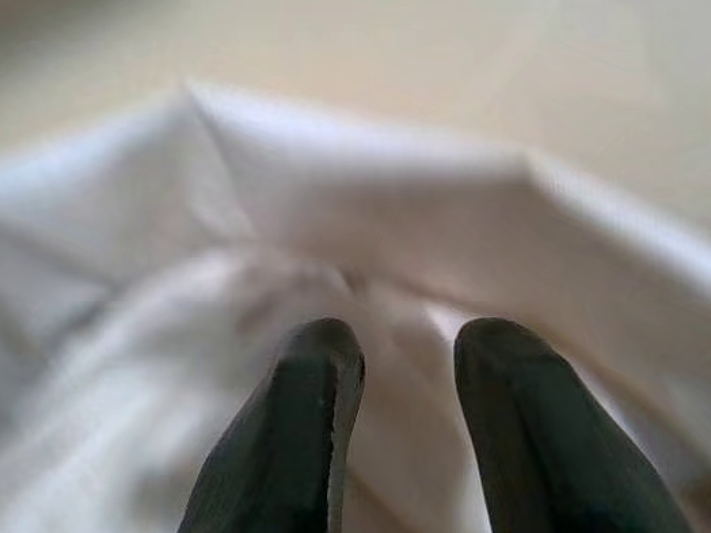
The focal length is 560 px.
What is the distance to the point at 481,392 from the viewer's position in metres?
0.082

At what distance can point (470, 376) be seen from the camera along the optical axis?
3.48 inches

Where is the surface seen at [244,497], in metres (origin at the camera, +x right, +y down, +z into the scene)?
(-0.012, 0.025, 0.059)

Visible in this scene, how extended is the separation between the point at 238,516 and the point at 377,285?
0.081 meters

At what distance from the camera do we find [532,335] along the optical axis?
89 mm

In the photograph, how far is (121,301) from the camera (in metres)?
0.145

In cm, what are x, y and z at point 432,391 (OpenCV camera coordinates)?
(1.6, 2.6, 11.3)

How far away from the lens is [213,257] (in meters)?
0.145

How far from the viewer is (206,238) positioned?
0.469 ft

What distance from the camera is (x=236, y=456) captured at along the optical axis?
0.212 feet

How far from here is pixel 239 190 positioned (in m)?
0.134

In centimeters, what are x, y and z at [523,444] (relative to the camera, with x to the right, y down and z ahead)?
(2.0, 2.2, 6.5)

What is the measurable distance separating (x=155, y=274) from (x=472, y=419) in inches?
3.77

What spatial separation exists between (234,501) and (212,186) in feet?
0.295

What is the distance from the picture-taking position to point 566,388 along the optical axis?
0.071 m
